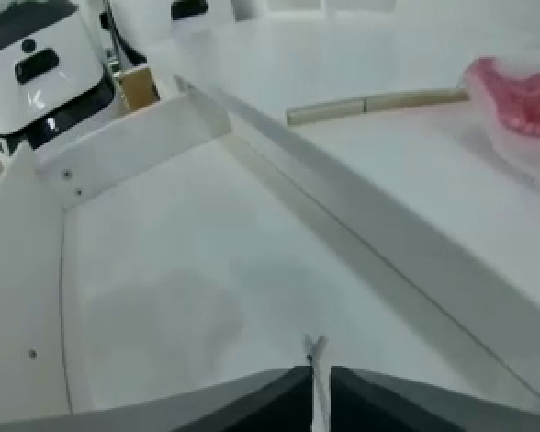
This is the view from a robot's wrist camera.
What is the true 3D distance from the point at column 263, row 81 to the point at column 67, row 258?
303 mm.

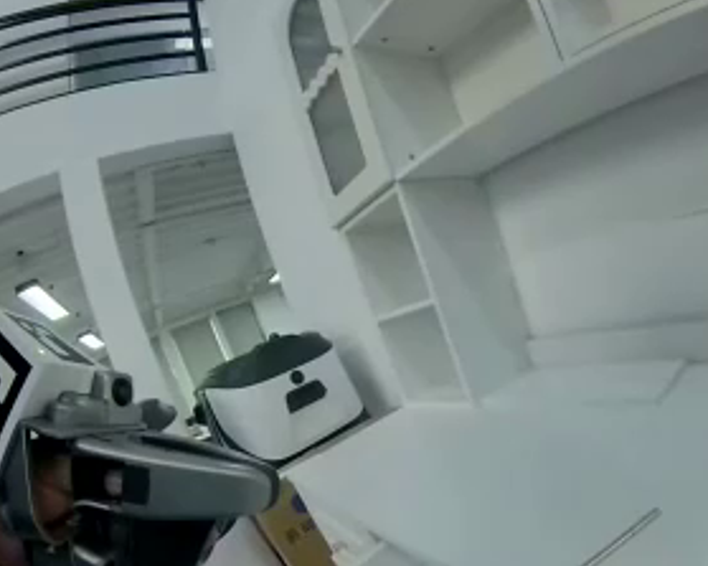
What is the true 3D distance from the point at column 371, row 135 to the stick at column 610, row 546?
826 mm.

